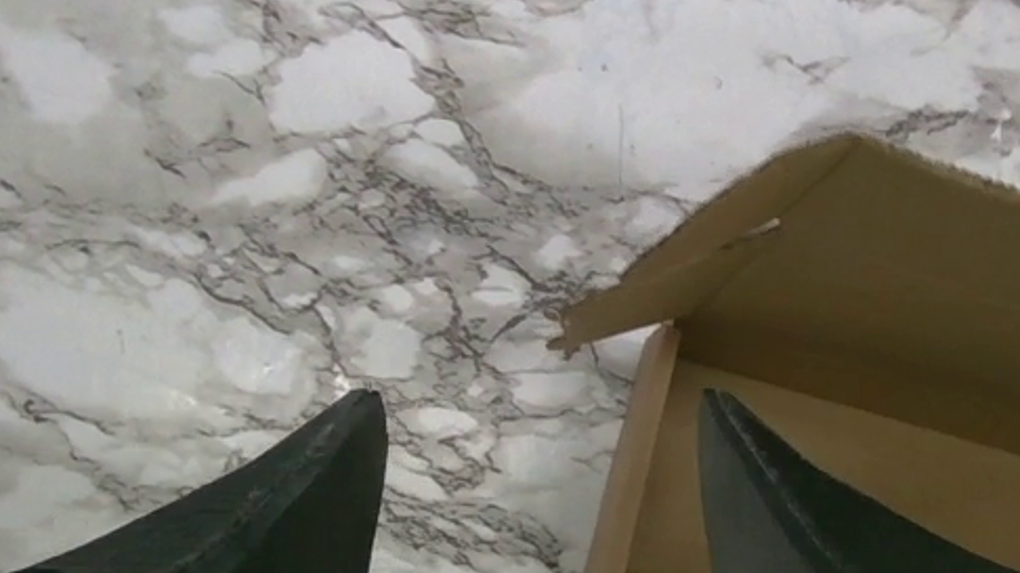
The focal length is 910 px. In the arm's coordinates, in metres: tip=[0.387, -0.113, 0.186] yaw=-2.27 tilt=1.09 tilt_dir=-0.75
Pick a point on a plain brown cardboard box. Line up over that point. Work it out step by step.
Plain brown cardboard box: pixel (1010, 362)
Going straight down, the gripper lands at: (510, 455)
Error right in the image ≈ 0.119 m
Error up in the image ≈ 0.018 m
Image right, in the arm's axes = (cos(yaw), sin(yaw)) = (cos(-2.27), sin(-2.27)) = (-0.644, -0.765)
Image up, in the arm's axes = (-sin(yaw), cos(yaw)) = (0.765, -0.644)
Move = error right · image right + error up · image up = 0.119 · (-0.644, -0.765) + 0.018 · (0.765, -0.644) = (-0.063, -0.103) m
Goal = tip + move = (0.387, -0.113) + (-0.063, -0.103) = (0.324, -0.216) m
Length of the move = √((-0.063)² + (-0.103)²) = 0.121 m
Already lined up (within 0.02 m)? 0.121 ≥ 0.02, so no
